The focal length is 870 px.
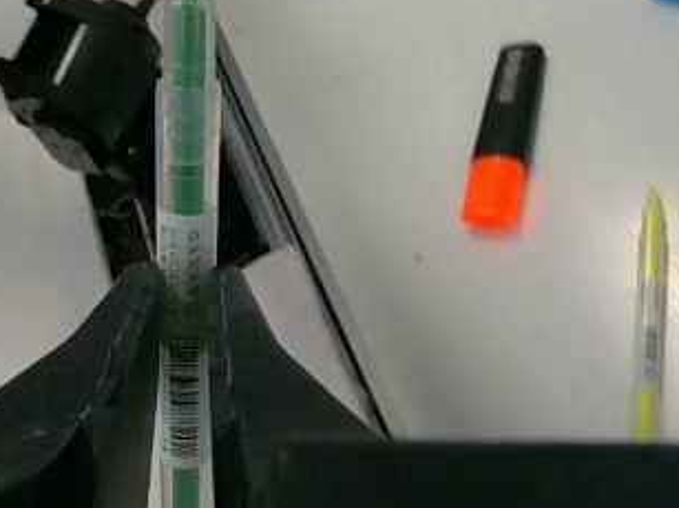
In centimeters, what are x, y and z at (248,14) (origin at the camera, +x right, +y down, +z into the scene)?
(-6.5, -17.3, 61.2)

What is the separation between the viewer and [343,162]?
506mm

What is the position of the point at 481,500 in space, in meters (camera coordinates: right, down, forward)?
(0.005, 0.009, 0.034)

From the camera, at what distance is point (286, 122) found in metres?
0.545

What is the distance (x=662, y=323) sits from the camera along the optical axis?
38.0cm

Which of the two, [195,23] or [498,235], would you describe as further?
[498,235]

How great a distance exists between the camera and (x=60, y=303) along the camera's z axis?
574mm

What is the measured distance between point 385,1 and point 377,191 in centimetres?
14.0

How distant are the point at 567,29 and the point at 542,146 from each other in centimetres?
7.1

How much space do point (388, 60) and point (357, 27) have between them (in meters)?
0.042

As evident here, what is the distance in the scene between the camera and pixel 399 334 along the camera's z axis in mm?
440

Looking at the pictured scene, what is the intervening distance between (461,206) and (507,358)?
8.5cm

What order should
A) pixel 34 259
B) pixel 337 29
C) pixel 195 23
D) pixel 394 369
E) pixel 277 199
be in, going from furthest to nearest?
pixel 34 259 > pixel 337 29 > pixel 277 199 > pixel 394 369 > pixel 195 23

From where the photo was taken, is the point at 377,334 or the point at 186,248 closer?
the point at 186,248

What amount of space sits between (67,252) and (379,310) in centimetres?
25.6

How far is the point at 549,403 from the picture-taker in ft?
1.282

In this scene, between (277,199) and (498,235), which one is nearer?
(498,235)

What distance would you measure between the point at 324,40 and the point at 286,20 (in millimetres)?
45

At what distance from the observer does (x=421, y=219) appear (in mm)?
462

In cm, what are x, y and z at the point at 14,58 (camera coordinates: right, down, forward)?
(-17.4, -10.5, 44.2)

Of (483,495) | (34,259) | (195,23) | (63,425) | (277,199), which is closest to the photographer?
(483,495)

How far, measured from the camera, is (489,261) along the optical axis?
0.433m

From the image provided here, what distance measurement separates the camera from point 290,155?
20.89 inches
